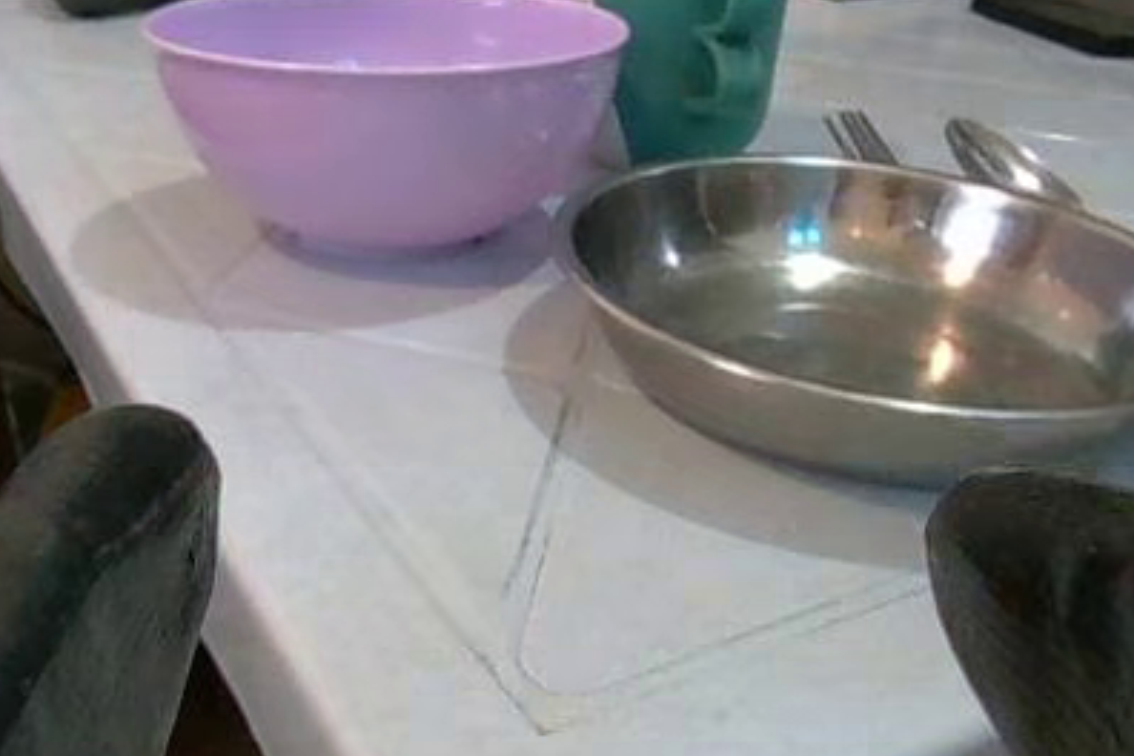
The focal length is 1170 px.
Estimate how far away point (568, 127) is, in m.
0.319
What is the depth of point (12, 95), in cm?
50.9
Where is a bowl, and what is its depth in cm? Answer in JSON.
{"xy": [390, 93], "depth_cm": 28.9}
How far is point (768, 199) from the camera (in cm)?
34.2
